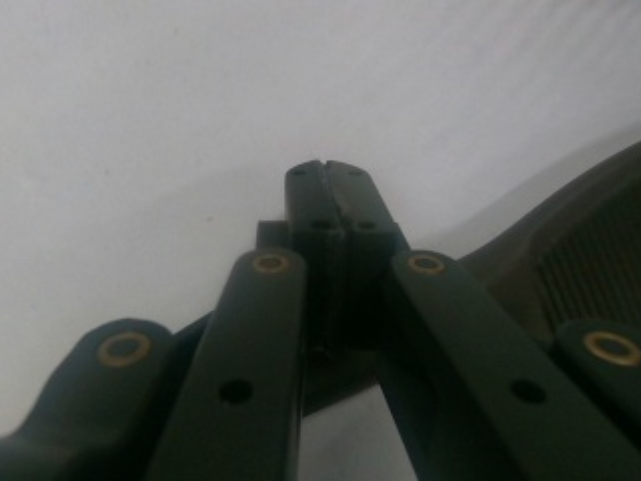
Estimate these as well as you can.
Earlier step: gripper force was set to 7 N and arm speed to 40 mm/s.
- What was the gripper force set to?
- 7 N
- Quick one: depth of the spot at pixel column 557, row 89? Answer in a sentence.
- In this image, the depth of the spot at pixel column 557, row 89 is roughly 124 mm.
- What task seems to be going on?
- Perhaps gripping a dark, curved object
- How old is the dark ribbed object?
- Can't tell from the photo
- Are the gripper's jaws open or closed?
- Closed
